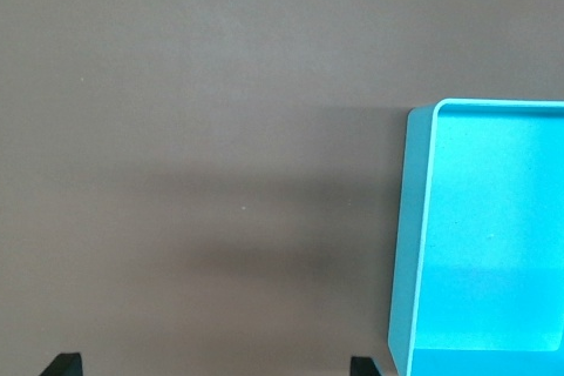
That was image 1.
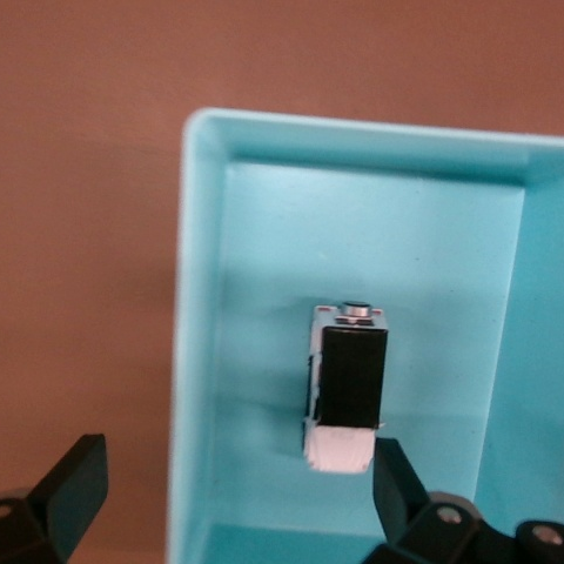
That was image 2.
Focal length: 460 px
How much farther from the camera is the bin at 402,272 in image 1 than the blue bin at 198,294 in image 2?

23.3 centimetres

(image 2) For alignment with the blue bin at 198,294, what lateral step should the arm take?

Left 3.4 centimetres

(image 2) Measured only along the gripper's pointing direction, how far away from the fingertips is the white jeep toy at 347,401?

Around 13.4 centimetres

